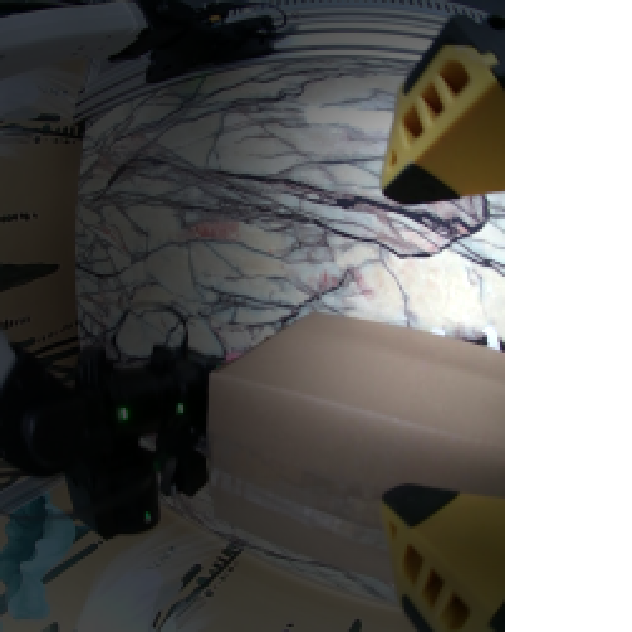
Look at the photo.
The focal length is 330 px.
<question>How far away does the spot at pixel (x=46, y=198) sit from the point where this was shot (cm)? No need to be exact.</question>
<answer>47 cm</answer>
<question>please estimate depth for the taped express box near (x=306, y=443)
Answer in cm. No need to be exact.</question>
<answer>16 cm</answer>
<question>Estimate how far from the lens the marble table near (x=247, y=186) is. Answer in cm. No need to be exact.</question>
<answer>32 cm</answer>
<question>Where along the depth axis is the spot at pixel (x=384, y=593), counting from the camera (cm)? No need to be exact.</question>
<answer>36 cm</answer>
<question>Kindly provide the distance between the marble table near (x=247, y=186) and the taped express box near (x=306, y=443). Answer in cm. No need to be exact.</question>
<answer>27 cm</answer>
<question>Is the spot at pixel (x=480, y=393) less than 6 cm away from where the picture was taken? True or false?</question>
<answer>false</answer>
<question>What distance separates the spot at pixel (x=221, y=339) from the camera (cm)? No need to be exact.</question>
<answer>39 cm</answer>
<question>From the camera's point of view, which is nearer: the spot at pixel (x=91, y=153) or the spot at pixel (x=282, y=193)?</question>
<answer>the spot at pixel (x=282, y=193)</answer>
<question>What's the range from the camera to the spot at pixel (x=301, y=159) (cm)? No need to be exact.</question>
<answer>28 cm</answer>
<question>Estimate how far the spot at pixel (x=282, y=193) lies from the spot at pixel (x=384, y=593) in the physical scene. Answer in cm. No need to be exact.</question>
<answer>58 cm</answer>
